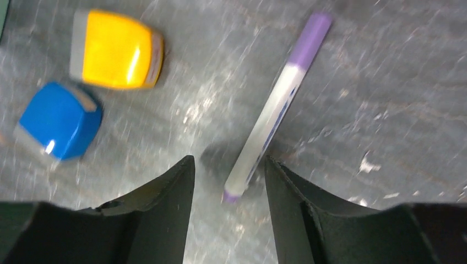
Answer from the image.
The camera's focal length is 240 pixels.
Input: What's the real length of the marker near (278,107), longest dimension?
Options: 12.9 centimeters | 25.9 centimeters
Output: 12.9 centimeters
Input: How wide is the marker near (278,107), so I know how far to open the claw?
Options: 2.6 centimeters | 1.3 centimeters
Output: 1.3 centimeters
